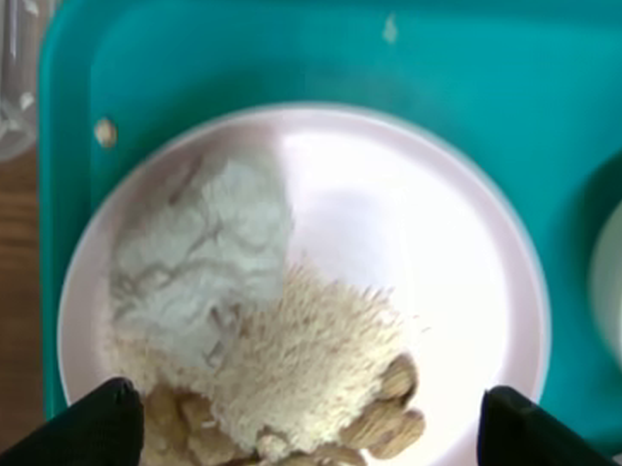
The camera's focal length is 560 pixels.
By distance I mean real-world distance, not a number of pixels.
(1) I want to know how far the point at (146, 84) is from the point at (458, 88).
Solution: The distance is about 12.0cm.
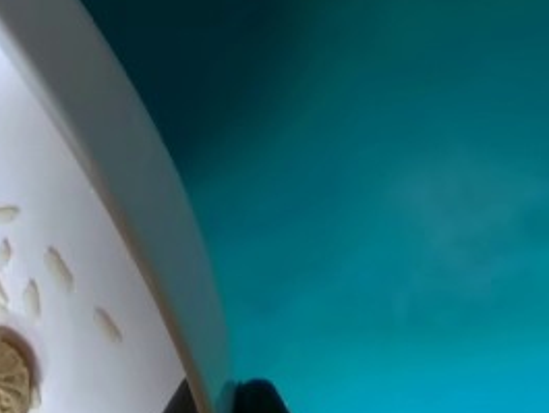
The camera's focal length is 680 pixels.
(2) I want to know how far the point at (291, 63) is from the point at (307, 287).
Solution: The distance is about 6.5cm.
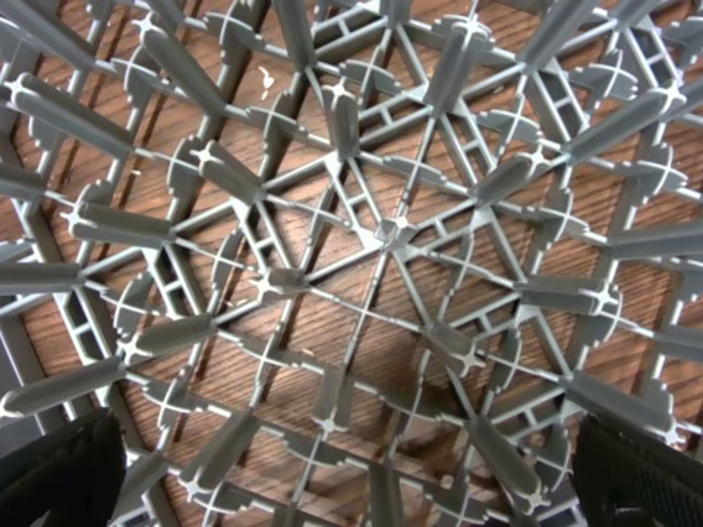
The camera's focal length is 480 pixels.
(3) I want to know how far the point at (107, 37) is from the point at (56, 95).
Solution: The distance is about 9.9cm.
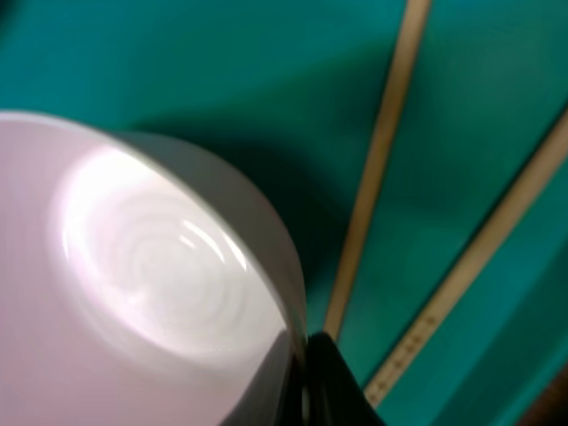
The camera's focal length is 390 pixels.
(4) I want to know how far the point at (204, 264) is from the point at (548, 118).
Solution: The distance is about 12.1cm.
